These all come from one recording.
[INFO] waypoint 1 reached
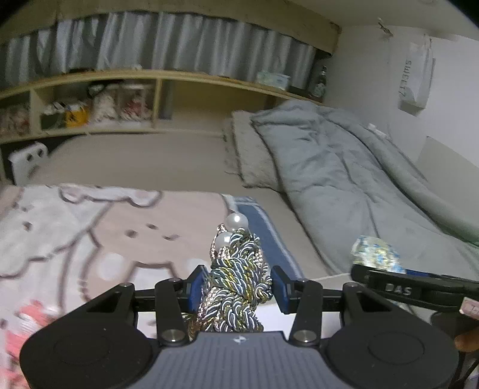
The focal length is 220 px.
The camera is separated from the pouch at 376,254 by eight inches.
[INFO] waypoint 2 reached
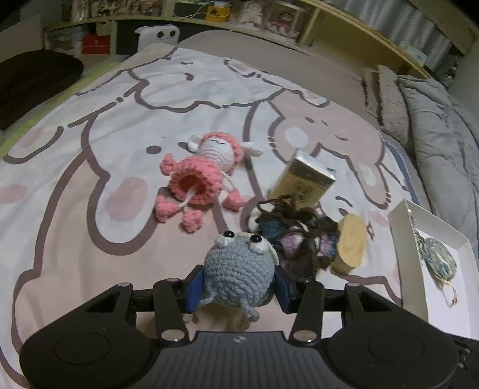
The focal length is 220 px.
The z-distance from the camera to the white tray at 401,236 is twelve inches.
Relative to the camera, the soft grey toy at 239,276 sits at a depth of five inches.
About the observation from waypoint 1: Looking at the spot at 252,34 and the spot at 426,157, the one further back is the spot at 252,34.
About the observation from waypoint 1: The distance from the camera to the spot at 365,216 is twenty inches.
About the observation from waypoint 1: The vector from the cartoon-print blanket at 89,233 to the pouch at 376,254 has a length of twenty inches.
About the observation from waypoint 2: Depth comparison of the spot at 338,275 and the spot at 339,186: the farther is the spot at 339,186.
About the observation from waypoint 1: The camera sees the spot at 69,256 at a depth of thirteen inches.
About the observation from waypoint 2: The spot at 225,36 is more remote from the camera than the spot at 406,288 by eighteen inches.
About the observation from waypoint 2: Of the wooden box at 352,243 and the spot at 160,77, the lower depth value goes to the wooden box at 352,243.
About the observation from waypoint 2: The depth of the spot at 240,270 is five inches.
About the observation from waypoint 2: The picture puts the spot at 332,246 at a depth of nine inches.
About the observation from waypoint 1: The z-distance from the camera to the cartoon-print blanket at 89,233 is sixteen inches.
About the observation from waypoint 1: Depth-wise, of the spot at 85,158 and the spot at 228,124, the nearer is the spot at 85,158.
